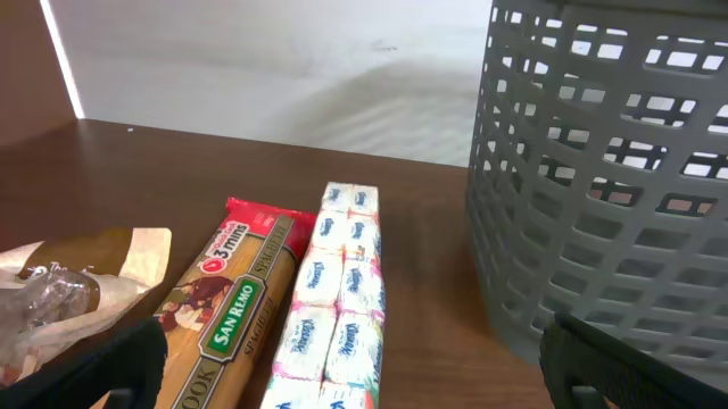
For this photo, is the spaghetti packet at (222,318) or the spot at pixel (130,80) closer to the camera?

Between the spaghetti packet at (222,318) and the spot at pixel (130,80), the one that comes first in depth is the spaghetti packet at (222,318).

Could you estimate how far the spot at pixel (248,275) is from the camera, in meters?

The spot at pixel (248,275) is at a depth of 0.302m.

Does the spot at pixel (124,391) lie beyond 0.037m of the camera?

yep

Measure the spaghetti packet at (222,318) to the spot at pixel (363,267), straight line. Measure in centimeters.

From the spaghetti packet at (222,318) to the spot at pixel (363,267) it is 10.7cm.

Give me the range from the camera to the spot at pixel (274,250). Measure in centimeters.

The spot at pixel (274,250) sits 33.4cm from the camera.

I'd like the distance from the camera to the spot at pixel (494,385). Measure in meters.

The spot at pixel (494,385) sits 0.272m from the camera.

